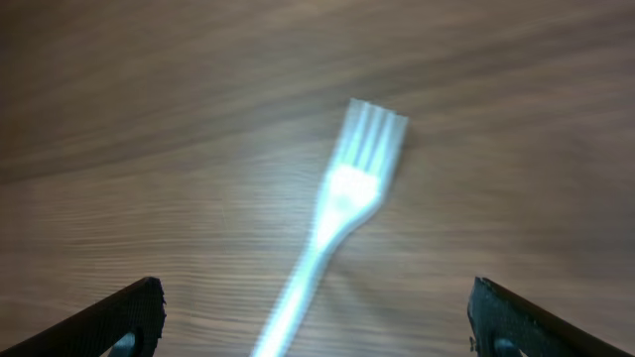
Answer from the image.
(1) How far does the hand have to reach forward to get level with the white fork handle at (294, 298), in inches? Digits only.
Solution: 2.1
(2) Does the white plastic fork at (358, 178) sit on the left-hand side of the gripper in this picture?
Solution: nope
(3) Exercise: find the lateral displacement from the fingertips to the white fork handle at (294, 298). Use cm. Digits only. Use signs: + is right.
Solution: -1.2
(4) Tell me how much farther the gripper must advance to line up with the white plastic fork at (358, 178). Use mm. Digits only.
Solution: 75
